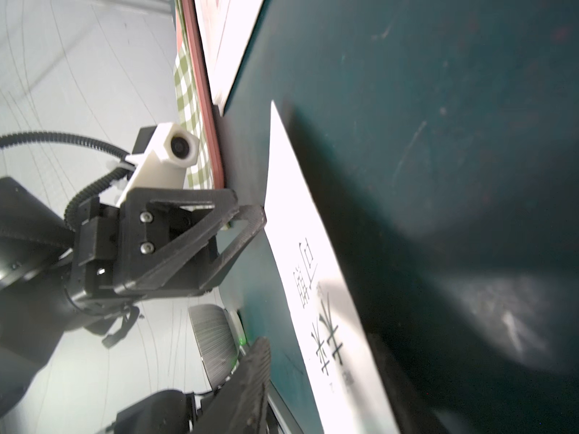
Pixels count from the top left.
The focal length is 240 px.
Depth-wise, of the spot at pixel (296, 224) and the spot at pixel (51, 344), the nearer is the spot at pixel (296, 224).
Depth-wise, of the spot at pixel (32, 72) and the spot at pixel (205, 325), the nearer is the spot at pixel (205, 325).
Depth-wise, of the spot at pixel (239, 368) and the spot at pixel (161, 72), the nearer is the spot at pixel (239, 368).
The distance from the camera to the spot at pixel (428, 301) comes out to 72 millimeters.
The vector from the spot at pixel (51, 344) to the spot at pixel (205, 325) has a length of 158 millimeters.
